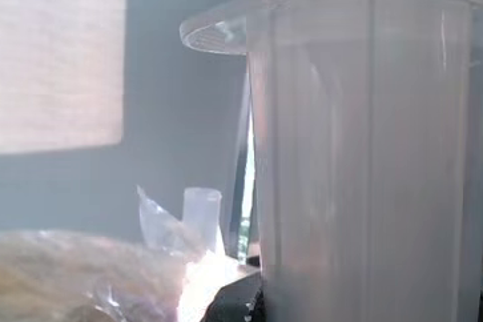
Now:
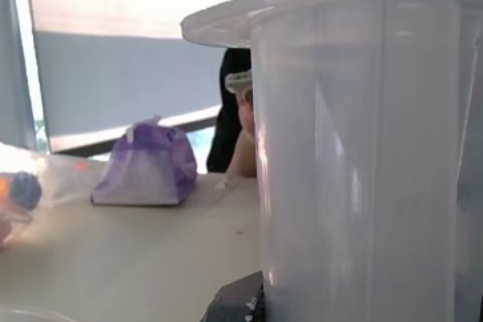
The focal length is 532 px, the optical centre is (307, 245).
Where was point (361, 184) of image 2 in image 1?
moved
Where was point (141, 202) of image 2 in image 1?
out of view
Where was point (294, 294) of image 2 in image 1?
moved
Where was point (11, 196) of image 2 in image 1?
out of view
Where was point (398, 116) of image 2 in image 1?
moved
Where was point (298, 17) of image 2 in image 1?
moved
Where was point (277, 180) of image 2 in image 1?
moved
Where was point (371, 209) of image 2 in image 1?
moved
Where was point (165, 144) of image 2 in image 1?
hidden
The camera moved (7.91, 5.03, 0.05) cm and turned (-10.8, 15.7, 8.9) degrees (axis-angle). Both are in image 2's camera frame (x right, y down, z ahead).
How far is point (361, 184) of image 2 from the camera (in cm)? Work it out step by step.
Match in image 1: it moved, so can't triangulate
Depth by eye ≈ 6.9 cm
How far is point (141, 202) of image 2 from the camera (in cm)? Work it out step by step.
Match in image 1: out of view, so can't triangulate
Depth by eye ≈ 60.5 cm
